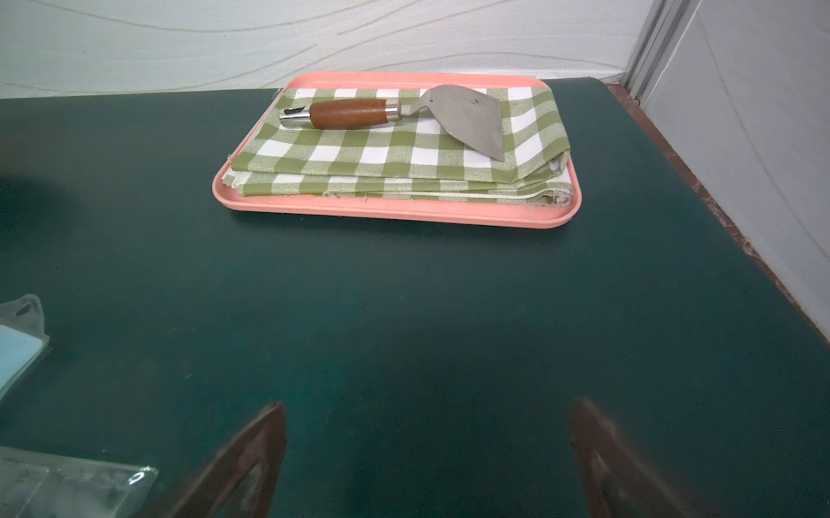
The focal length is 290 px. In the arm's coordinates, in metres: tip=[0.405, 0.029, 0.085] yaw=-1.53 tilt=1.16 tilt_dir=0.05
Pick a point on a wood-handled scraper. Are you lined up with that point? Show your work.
Wood-handled scraper: pixel (404, 112)
Spot straight below the gripper: (429, 453)
Error right in the picture ≈ -0.026 m
Error up in the picture ≈ 0.270 m
Picture right, in the arm's axes = (cos(yaw), sin(yaw)) = (cos(-1.53), sin(-1.53)) = (0.041, -0.999)
Picture up, in the arm's axes = (-sin(yaw), cos(yaw)) = (0.999, 0.041)
Move = error right × picture right + error up × picture up = -0.026 × (0.041, -0.999) + 0.270 × (0.999, 0.041) = (0.269, 0.037) m
New position = tip + move = (0.405, 0.029) + (0.269, 0.037) = (0.674, 0.066) m
Length of the move = √(0.269² + 0.037²) = 0.272 m
Lined up (within 0.02 m)? 0.272 ≥ 0.02, so no
